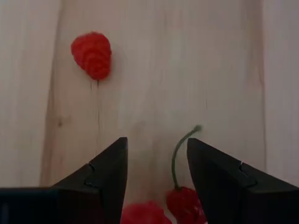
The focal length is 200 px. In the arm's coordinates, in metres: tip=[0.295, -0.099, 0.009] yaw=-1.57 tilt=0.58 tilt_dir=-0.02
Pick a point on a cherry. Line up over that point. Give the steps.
Cherry: at (185, 202)
Where the gripper would land: (155, 150)
Error right in the picture ≈ 0.016 m
Error up in the picture ≈ -0.030 m
Picture right, in the arm's axes = (cos(yaw), sin(yaw)) = (cos(-1.57), sin(-1.57)) = (0.001, -1.000)
Picture up, in the arm's axes = (-sin(yaw), cos(yaw)) = (1.000, 0.001)
Move = error right · picture right + error up · picture up = 0.016 · (0.001, -1.000) + (-0.030) · (1.000, 0.001) = (-0.030, -0.016) m
New position = tip + move = (0.295, -0.099) + (-0.030, -0.016) = (0.265, -0.115) m
Length of the move = √((-0.030)² + (-0.016)²) = 0.034 m
Lined up before the move (within 0.02 m)? 0.034 ≥ 0.02, so no
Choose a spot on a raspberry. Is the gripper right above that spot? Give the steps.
Raspberry: at (92, 55)
Where the gripper would land: (155, 150)
Error right in the picture ≈ -0.038 m
Error up in the picture ≈ 0.055 m
Picture right, in the arm's axes = (cos(yaw), sin(yaw)) = (cos(-1.57), sin(-1.57)) = (0.001, -1.000)
Picture up, in the arm's axes = (-sin(yaw), cos(yaw)) = (1.000, 0.001)
Move = error right · picture right + error up · picture up = -0.038 · (0.001, -1.000) + 0.055 · (1.000, 0.001) = (0.055, 0.038) m
New position = tip + move = (0.295, -0.099) + (0.055, 0.038) = (0.350, -0.061) m
Length of the move = √(0.055² + 0.038²) = 0.067 m
Lined up (within 0.02 m)? 0.067 ≥ 0.02, so no
